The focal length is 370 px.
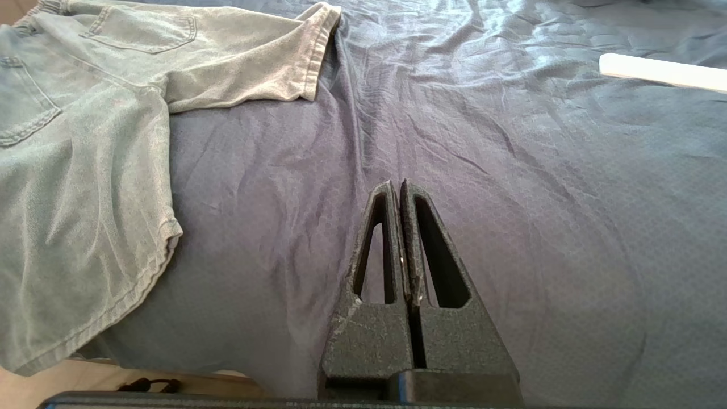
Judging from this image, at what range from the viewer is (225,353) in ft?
1.130

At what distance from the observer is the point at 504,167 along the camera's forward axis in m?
0.405

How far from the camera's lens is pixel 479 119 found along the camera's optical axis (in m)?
0.468

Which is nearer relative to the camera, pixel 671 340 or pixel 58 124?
pixel 671 340

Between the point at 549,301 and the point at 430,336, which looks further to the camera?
the point at 549,301

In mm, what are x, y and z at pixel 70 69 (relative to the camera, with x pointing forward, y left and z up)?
(526, 430, 199)

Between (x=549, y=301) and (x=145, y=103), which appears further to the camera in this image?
(x=145, y=103)

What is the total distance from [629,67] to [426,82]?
1.121 feet

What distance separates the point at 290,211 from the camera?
1.225ft

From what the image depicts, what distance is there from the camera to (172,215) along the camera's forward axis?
0.354 meters

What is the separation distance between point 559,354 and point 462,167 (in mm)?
203

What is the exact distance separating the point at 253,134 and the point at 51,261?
239 millimetres

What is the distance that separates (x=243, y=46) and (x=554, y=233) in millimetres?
547

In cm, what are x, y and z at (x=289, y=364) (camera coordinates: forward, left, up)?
(33.7, 7.0, -14.7)

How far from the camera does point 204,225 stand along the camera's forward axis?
0.368 metres

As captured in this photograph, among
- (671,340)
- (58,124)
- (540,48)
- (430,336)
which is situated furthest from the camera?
(540,48)

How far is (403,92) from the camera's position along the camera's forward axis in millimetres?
511

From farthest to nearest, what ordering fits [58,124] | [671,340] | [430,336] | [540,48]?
1. [540,48]
2. [58,124]
3. [671,340]
4. [430,336]

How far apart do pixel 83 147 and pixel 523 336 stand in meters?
0.502

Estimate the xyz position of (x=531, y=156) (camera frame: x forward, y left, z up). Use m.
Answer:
(0.416, -0.190, 0.057)

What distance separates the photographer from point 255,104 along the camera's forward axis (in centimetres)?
49.6

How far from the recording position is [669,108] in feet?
1.626

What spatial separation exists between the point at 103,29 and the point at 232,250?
52.1 cm
